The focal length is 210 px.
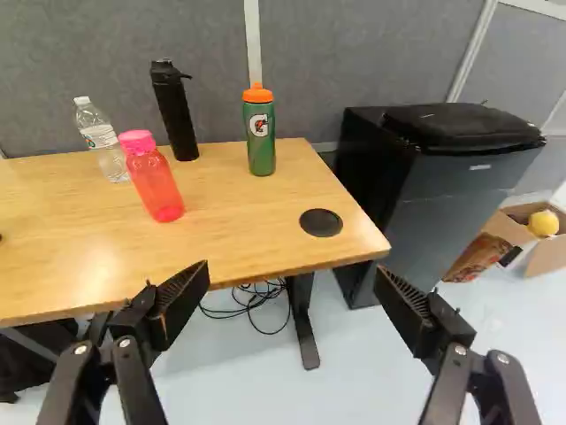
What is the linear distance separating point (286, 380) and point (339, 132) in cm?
100.6

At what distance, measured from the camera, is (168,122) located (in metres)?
0.572

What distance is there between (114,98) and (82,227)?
0.464 meters

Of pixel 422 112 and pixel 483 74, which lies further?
pixel 483 74

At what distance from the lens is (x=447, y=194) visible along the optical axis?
63.3 centimetres

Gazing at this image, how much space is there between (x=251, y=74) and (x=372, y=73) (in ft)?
1.481

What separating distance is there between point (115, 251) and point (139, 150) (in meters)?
0.183

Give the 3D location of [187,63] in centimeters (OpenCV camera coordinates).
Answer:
(-31.4, -47.5, 62.8)

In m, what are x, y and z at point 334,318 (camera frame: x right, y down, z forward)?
(0.200, 0.448, 0.976)

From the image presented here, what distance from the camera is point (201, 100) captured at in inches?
27.55

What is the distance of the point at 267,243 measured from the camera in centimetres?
40.4

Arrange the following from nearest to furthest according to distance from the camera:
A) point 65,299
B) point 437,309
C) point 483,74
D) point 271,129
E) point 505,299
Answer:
point 437,309, point 65,299, point 271,129, point 483,74, point 505,299

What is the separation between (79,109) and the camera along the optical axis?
1.454 ft

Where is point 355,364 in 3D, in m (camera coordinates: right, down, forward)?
(0.254, 0.569, 0.837)

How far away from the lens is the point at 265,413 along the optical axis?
0.710 meters

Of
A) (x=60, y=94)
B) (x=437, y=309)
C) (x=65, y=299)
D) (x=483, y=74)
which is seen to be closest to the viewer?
(x=437, y=309)

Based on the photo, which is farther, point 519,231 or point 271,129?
point 519,231

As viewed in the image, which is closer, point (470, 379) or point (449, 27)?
point (470, 379)

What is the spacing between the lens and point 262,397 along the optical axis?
0.744m

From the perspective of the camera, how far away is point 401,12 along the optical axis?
677mm

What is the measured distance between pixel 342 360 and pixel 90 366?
946 mm

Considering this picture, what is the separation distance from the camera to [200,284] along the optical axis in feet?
0.545

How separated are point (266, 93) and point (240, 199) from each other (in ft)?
0.810
